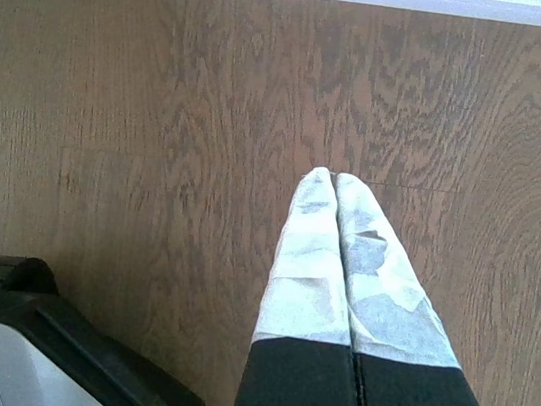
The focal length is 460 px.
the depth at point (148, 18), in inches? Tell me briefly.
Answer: Roughly 22.7in from the viewpoint.
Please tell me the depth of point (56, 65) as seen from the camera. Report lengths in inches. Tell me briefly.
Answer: It's roughly 23.1in from the lens.
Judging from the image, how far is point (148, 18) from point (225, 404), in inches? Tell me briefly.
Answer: My estimate is 19.7in.
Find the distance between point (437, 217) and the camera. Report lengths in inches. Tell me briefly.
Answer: Estimated at 22.7in.
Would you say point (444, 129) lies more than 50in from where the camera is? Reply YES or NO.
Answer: NO
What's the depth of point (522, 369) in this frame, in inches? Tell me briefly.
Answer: Roughly 23.1in.
